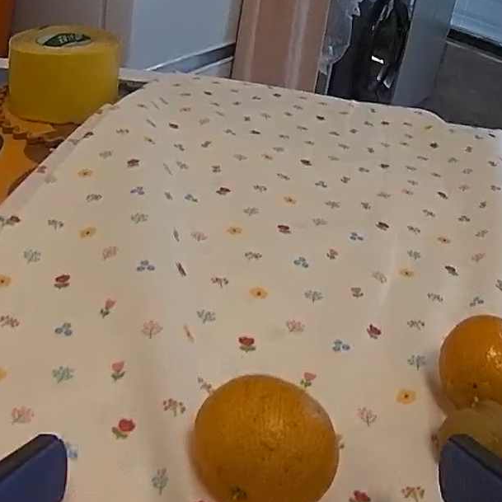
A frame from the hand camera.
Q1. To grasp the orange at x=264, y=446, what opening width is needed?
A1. 4.4 centimetres

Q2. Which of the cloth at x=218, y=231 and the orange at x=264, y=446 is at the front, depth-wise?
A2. the orange

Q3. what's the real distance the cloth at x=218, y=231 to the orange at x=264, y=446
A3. 16.0 centimetres

